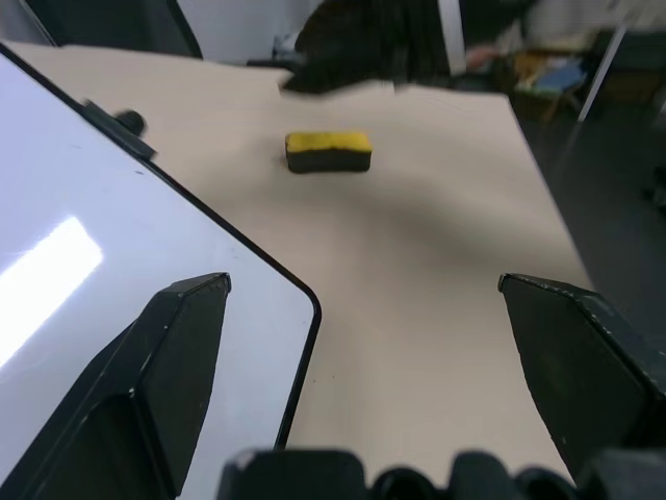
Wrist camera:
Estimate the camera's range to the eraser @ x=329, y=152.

The eraser @ x=329, y=152 sits about 32.6 cm away.

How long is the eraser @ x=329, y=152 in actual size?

It comes to about 6.9 cm.

